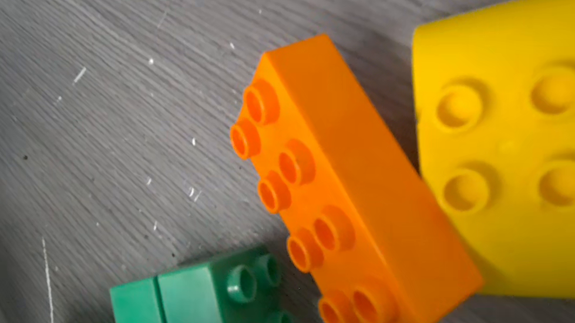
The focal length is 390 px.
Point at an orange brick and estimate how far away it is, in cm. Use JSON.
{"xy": [373, 238], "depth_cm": 7.9}
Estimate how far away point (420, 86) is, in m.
0.087
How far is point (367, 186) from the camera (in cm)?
8.3
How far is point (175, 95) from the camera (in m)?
0.146
